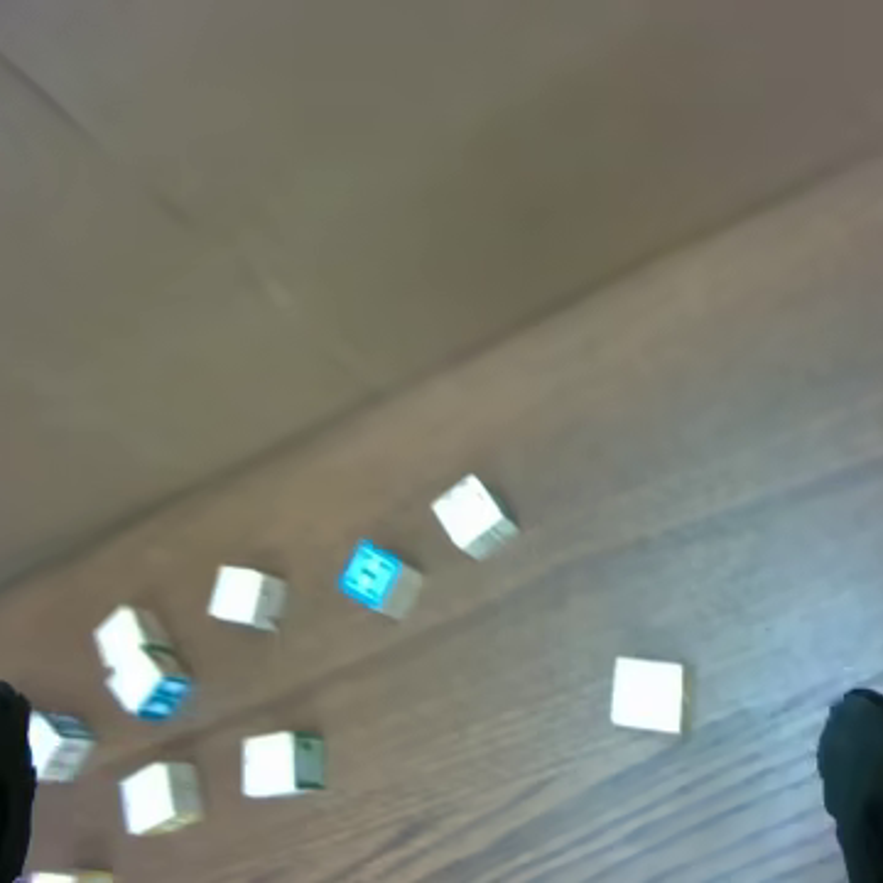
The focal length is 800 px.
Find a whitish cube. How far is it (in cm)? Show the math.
Position in the image: (160, 793)
Edges: (124, 803), (197, 793)
Size in the image = √((197 - 124)² + (803 - 793)²) = 74 px
Real size ≈ 4.2 cm
Depth = focal length × real size / size in the image = 800 × 4.2 / 74 = 45.4 cm
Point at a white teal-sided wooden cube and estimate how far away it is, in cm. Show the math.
Position in the image: (285, 756)
Edges: (244, 764), (322, 764)
Size in the image = 322 - 244 = 78 px
Real size ≈ 4.3 cm
Depth = focal length × real size / size in the image = 800 × 4.3 / 78 = 44.1 cm
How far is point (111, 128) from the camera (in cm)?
32.3
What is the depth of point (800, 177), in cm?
43.8
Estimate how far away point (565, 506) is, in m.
0.450
